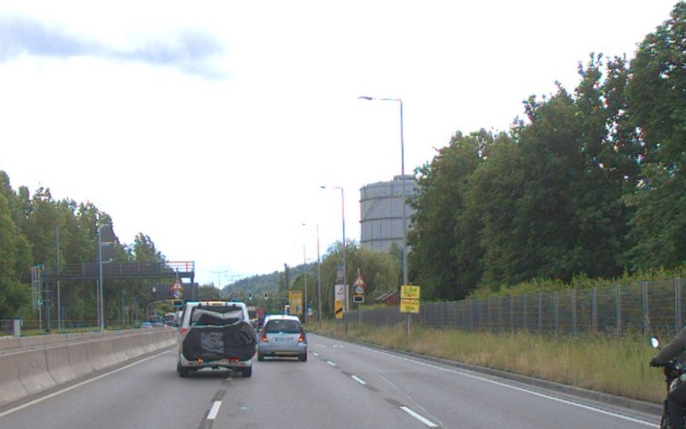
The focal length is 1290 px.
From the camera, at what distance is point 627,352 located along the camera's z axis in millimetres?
27422

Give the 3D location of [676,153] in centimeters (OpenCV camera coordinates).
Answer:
(1165, -200, 4529)

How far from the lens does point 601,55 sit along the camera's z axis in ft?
232

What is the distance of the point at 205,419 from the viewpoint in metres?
19.2

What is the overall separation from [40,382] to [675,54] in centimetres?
2421

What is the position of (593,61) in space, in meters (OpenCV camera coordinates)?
(13.71, -7.96, 71.40)

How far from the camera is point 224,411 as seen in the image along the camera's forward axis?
20.9m

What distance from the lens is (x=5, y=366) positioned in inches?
896

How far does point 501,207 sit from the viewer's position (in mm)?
72694

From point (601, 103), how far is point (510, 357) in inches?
1636

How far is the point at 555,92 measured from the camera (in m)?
71.9

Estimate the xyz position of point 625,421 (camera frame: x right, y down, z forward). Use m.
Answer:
(4.18, 2.92, 18.94)

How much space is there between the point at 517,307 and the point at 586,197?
62.1ft

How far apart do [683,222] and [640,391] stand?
20204 mm

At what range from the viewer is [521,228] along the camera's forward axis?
2653 inches

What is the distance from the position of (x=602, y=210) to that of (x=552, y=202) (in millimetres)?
2562

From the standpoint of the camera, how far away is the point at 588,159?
69.1 meters
